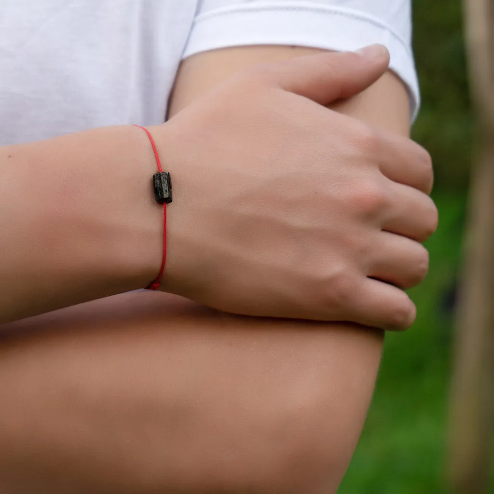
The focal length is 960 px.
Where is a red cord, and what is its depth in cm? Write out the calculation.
Position in the image: (159, 167)
Opposite edges: (144, 127), (159, 286)
Apparent size = sqrt((159 - 144)^2 + (286 - 127)^2) = 160 px
Real size ≈ 6.0 cm
Distance = focal length * real size / apparent size = 960 * 6.0 / 160 = 36.0 cm
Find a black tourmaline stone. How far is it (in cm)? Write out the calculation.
Position in the image: (162, 187)
Opposite edges: (160, 171), (164, 202)
Apparent size = sqrt((164 - 160)^2 + (202 - 171)^2) = 31 px
Real size ≈ 1.1 cm
Distance = focal length * real size / apparent size = 960 * 1.1 / 31 = 34.1 cm
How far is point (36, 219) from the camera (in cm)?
33.9
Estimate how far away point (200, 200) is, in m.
0.36
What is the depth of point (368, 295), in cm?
37.5
